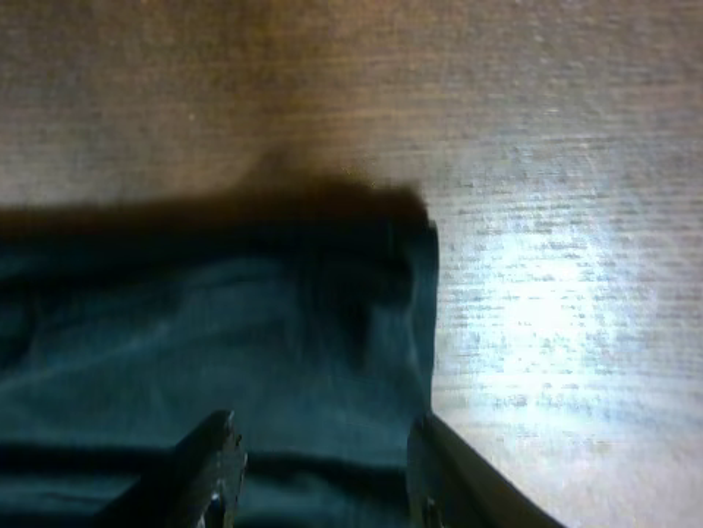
### In order to align with the dark fabric near (56, 351), should the arm translate left or right?
Going by the photo, left.

### tcp to the dark fabric near (56, 351) along the approach axis, how far
Use cm.
Looks like 3.7 centimetres.

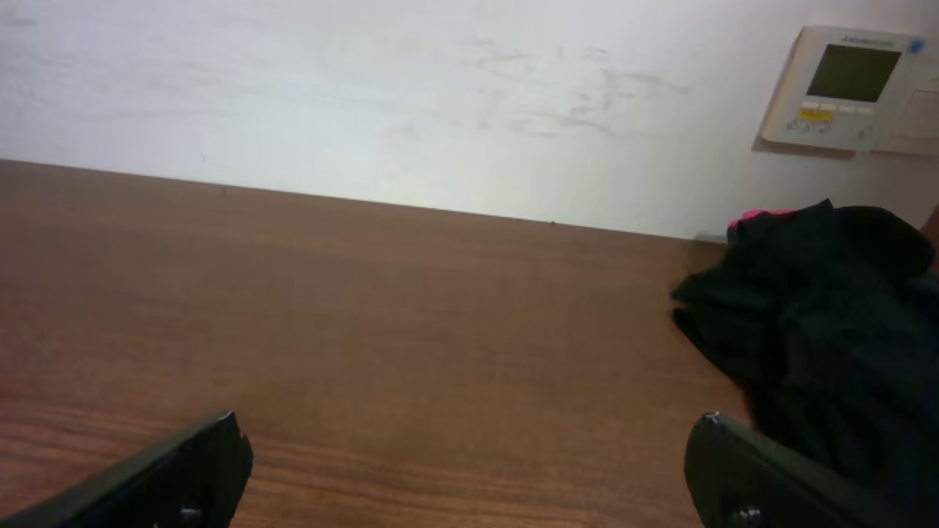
### In order to align with the dark fabric near (810, 314), should the arm translate left or right?
Going by the photo, right.

### tcp to the dark fabric near (810, 314) along the approach axis, how far
Use cm.
Looks like 26.0 centimetres.

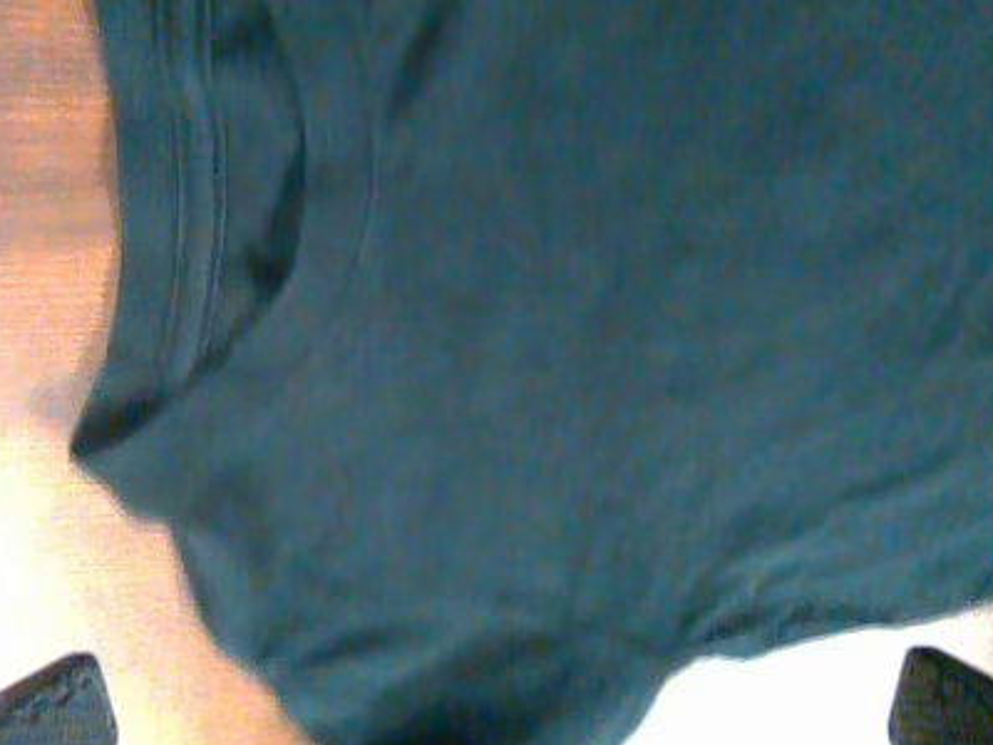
### In order to align with the T-shirt near (708, 311), should the arm translate left or right?
Going by the photo, right.

### tcp to the T-shirt near (708, 311) along the approach axis, how far
Use cm.
Looks like 16.9 centimetres.

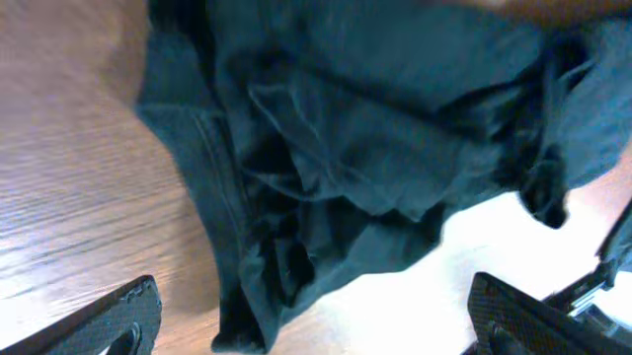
### In order to align with the dark fabric near (350, 116), should the arm translate left or right?
Going by the photo, right.

### tcp to the dark fabric near (350, 116) along the approach axis, how far
Use cm.
Looks like 6.7 centimetres.

